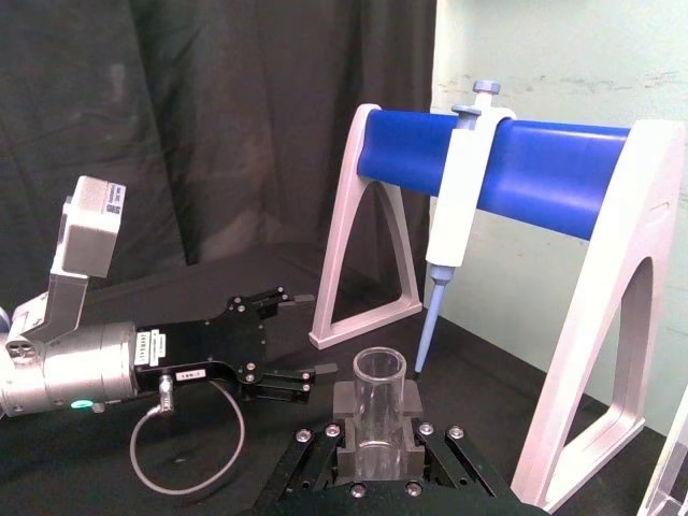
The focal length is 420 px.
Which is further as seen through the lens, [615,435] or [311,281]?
[311,281]

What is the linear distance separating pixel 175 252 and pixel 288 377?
0.494 meters

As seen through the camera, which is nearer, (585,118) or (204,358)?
(204,358)

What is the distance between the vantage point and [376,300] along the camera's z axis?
0.621 m

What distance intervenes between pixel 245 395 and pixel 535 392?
0.987ft

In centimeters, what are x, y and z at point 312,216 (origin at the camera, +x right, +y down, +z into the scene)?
(-6.2, -8.5, 84.9)

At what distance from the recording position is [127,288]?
0.683 meters

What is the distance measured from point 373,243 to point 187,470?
0.636 m

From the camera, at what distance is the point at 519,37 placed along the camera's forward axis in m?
0.685

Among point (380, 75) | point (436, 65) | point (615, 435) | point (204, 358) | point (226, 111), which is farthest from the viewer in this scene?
point (436, 65)

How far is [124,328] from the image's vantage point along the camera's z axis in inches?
12.30

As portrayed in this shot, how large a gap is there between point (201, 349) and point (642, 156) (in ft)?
1.031

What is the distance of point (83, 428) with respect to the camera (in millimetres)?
401

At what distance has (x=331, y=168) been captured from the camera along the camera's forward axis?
817 millimetres

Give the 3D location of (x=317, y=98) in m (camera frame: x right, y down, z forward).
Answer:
(-0.046, -0.288, 0.757)

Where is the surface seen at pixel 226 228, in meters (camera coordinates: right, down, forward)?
(-0.216, -0.056, 0.784)

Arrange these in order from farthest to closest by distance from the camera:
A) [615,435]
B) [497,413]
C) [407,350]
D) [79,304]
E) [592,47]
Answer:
[592,47] → [407,350] → [497,413] → [615,435] → [79,304]

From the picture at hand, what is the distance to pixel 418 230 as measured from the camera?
0.888m

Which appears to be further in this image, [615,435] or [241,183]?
[241,183]

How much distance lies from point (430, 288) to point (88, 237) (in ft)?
2.716

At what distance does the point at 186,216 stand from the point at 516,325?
0.659 m

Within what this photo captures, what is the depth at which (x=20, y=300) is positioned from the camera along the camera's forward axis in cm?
62.6

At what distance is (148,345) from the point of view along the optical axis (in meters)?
0.314
